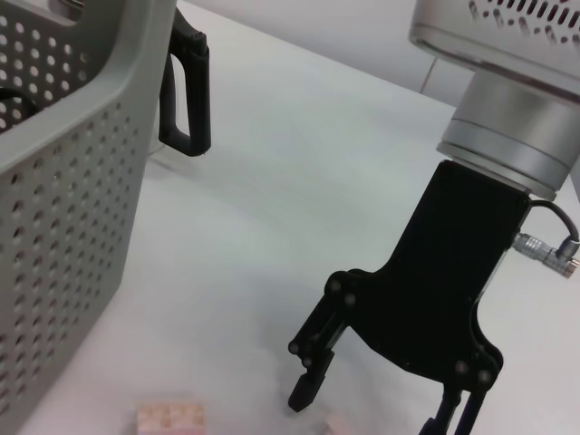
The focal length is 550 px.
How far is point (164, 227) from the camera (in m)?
0.386
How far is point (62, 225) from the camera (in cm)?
20.4
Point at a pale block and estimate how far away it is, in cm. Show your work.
Pixel: (169, 420)
Endpoints: (136, 417), (204, 417)
Size in the image = 204 - 136 = 68 px
Physical size ~ 3.1 cm
Distance from the camera = focal length * physical size / size in the image = 550 * 3.1 / 68 = 25.1 cm
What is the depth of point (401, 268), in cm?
24.3
